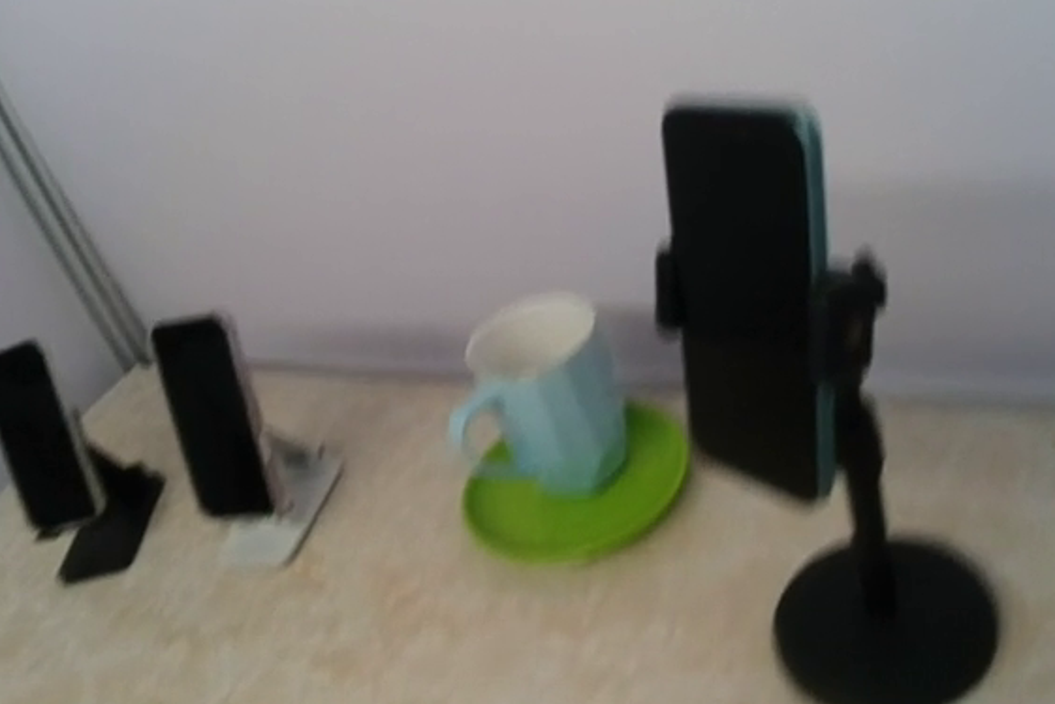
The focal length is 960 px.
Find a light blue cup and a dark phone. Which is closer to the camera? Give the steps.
Light blue cup: at (546, 396), depth ≈ 55.0 cm
Dark phone: at (213, 405), depth ≈ 63.0 cm
Comparison: 55.0 < 63.0
Closer to the camera: light blue cup
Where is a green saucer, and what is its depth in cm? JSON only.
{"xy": [521, 522], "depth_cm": 60.6}
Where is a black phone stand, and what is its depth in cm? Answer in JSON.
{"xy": [884, 622], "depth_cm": 45.0}
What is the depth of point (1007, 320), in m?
0.558
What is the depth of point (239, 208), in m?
0.819
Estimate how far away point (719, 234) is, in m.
0.328
